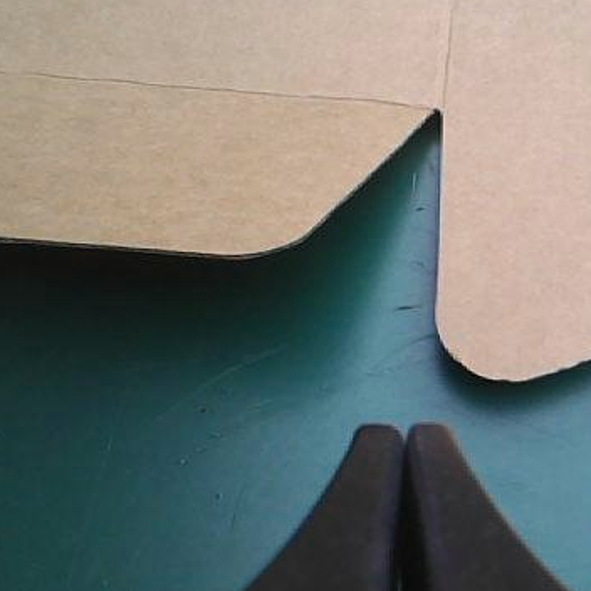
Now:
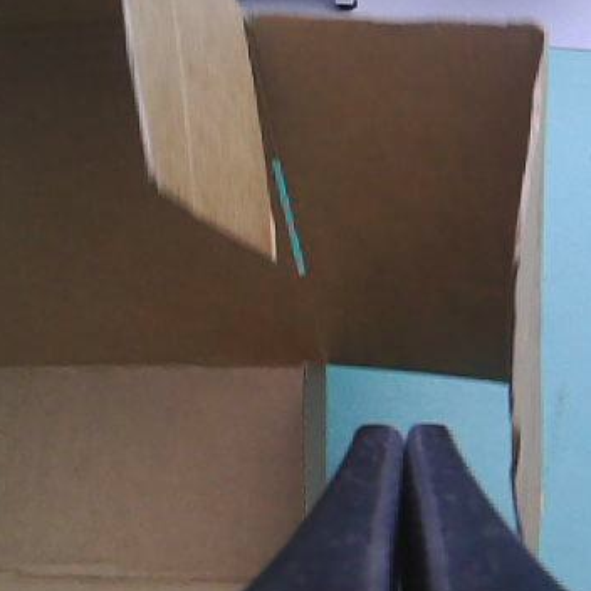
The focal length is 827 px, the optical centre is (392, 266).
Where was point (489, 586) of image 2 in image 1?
on the gripper
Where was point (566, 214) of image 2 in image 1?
out of view
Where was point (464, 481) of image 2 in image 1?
on the gripper
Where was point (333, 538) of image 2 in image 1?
on the gripper
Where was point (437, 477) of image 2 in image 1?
on the gripper
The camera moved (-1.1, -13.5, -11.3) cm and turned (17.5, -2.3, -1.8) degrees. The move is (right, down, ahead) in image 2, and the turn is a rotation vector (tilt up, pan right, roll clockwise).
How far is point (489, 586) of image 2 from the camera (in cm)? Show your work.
Match in image 1: it moves with the camera, so can't triangulate
Estimated depth ~ 7.8 cm
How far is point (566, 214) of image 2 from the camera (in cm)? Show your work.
Match in image 1: out of view, so can't triangulate
Estimated depth ~ 56.7 cm
